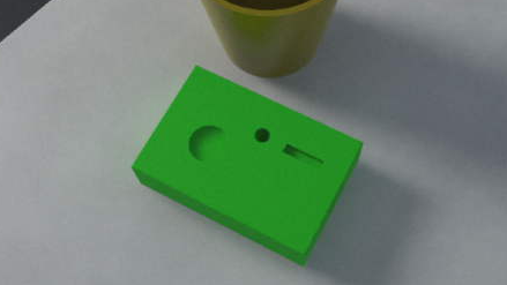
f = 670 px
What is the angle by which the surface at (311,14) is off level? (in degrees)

81°

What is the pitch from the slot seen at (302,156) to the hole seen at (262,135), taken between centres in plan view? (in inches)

1 inch

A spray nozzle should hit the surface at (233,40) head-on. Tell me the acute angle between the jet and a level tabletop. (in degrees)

9°

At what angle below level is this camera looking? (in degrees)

67°

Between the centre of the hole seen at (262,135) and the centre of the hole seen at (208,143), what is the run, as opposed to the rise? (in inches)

1 inch

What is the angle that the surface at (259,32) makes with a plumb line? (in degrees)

9°

